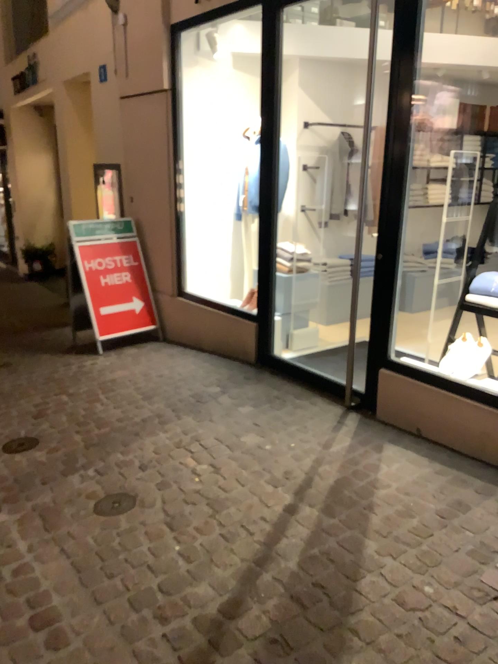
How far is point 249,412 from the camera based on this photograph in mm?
3467

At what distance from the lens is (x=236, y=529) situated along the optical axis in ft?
7.57

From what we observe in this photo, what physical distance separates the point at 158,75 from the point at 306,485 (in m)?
3.72

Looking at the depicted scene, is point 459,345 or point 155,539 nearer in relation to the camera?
point 155,539

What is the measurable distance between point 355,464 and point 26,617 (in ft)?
5.27

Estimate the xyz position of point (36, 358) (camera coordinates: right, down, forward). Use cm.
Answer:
(-183, 29, 480)

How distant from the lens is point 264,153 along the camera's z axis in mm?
3771

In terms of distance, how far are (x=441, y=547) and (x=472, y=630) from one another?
0.41 m

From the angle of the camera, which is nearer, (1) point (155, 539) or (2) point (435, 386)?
(1) point (155, 539)

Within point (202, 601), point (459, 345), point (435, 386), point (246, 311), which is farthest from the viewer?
point (246, 311)

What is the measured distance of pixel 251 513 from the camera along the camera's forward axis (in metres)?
2.41

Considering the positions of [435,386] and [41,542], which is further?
[435,386]

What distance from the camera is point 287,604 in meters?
1.88

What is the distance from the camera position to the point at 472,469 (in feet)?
8.88

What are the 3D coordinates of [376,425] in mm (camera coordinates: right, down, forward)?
(741, 583, 3219)

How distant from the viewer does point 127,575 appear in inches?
80.8

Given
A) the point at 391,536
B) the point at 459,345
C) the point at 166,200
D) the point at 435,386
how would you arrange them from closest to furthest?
the point at 391,536 → the point at 435,386 → the point at 459,345 → the point at 166,200

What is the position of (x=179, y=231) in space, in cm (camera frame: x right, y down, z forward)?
(-60, -82, 488)

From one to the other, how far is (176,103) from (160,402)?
2519 millimetres

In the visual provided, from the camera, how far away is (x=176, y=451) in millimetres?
3002

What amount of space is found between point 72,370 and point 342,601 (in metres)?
3.10

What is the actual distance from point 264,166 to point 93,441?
212 cm

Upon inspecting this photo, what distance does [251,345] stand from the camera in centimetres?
428
